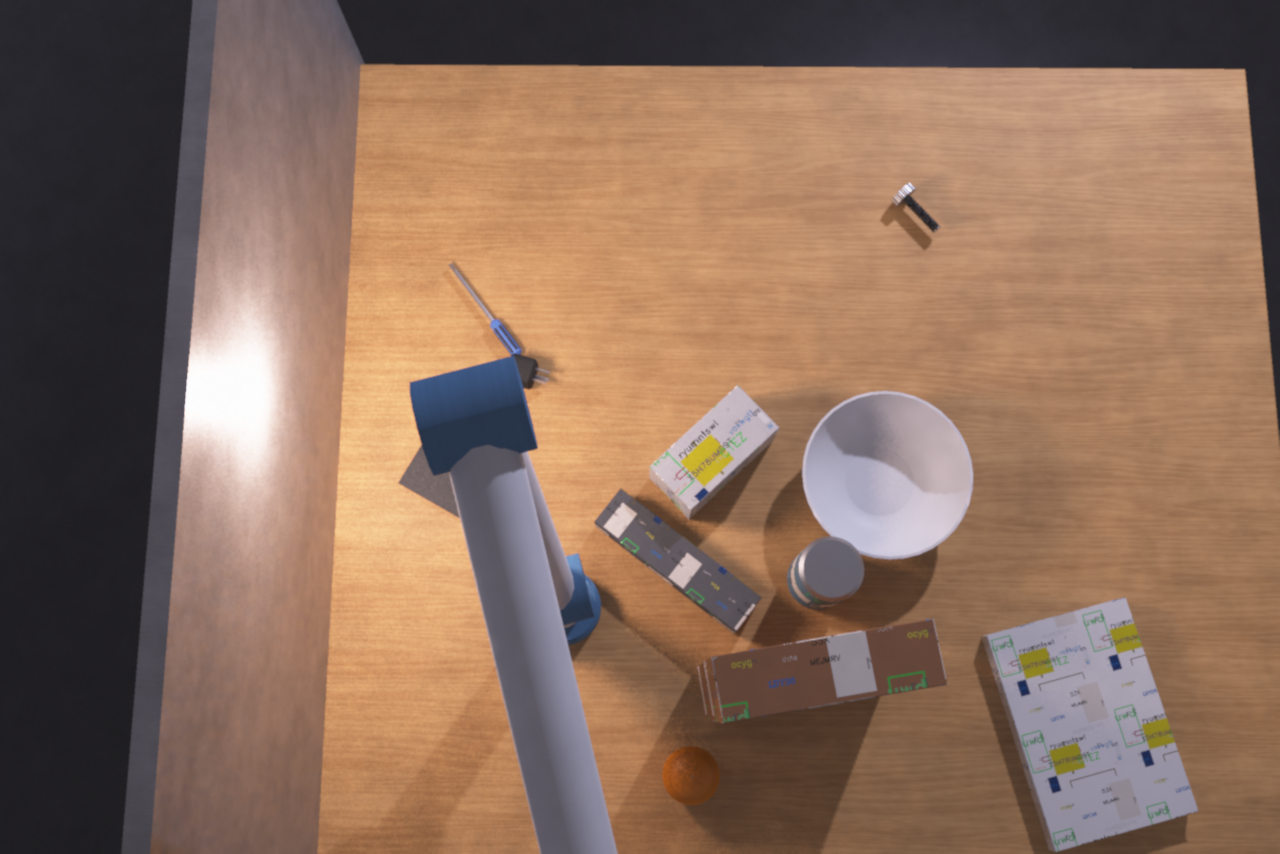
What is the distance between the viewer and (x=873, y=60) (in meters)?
2.570

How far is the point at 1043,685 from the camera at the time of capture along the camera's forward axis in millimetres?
1412

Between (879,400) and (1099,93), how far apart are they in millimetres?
476

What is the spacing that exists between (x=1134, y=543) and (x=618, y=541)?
56.8 centimetres

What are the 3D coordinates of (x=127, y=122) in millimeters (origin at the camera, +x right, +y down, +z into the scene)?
(-982, -583, 2550)

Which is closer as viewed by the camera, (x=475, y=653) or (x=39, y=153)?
(x=475, y=653)

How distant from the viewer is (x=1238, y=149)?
155.7cm

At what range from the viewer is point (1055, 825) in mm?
1383

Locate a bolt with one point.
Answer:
(914, 206)

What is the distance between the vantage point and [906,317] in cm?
151.7

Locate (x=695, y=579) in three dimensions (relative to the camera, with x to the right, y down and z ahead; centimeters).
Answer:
(5.9, 16.2, 141.6)

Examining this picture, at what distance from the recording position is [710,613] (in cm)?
142.2

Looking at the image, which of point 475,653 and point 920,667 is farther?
point 475,653

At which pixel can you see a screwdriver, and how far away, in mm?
(494, 323), 1504 mm

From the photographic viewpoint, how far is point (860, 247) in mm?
1534

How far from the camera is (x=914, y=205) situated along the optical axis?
5.004ft

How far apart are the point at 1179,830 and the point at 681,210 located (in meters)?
0.865

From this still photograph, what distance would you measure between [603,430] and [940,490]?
1.238 feet

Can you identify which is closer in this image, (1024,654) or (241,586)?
(241,586)
